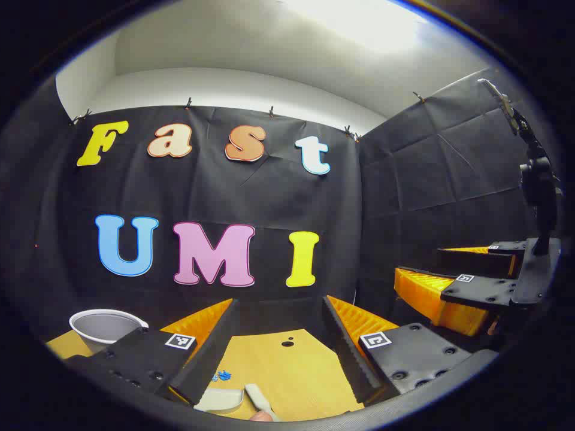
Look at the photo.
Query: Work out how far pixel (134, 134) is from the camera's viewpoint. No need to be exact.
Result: 0.72 m
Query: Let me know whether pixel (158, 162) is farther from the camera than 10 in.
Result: Yes
